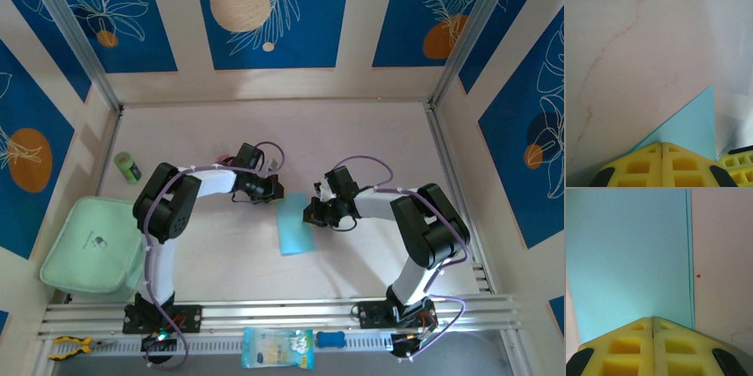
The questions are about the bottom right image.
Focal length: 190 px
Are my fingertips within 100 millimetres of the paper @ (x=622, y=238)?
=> yes
